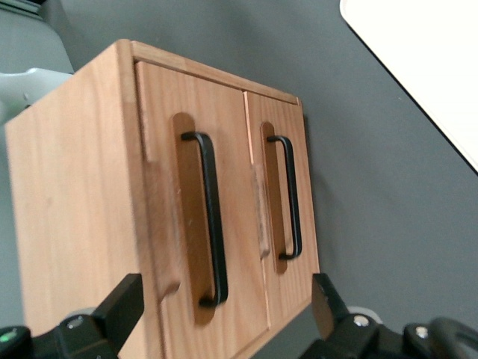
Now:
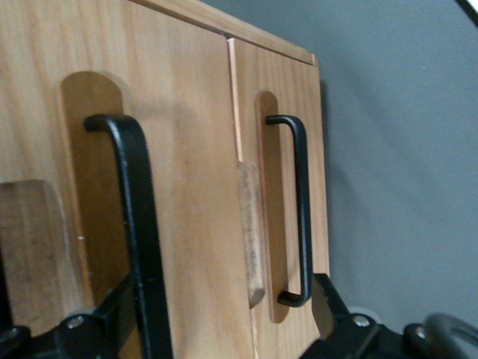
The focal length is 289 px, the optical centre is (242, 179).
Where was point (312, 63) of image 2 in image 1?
[297, 104]
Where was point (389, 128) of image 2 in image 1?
[351, 145]
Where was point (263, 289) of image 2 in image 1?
[268, 249]
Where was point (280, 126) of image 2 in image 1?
[276, 143]
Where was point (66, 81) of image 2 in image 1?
[174, 116]
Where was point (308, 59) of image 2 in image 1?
[293, 101]
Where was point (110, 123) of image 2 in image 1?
[197, 135]
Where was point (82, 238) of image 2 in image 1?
[179, 191]
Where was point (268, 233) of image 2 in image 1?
[270, 212]
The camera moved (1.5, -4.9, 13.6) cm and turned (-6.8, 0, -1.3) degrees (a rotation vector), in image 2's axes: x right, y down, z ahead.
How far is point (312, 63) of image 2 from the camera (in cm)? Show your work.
Same point in image 1: (297, 104)
Lens distortion: small
With the camera's turn undone = (297, 104) rotated by (6.8, 0, 1.3) degrees = (301, 67)
Disparity in x = 301 - 312 = -11 px
Pixels from centre = 301 - 242 = 59 px
Depth = (focal length · move right - pixels from centre · move ahead) / disparity = (289 · 1.5 - 59 · 13.6) / (-11) = (433.5 - 802.4) / (-11) = -368.9 / (-11) = 33.5 cm
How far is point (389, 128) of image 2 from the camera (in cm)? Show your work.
Same point in image 1: (351, 145)
Lens distortion: small
With the camera's turn undone = (351, 145) rotated by (6.8, 0, 1.3) degrees = (354, 112)
Disparity in x = 354 - 389 = -35 px
Pixels from centre = 354 - 242 = 112 px
Depth = (focal length · move right - pixels from centre · move ahead) / disparity = (289 · 1.5 - 112 · 13.6) / (-35) = (433.5 - 1523.2) / (-35) = -1089.7 / (-35) = 31.1 cm
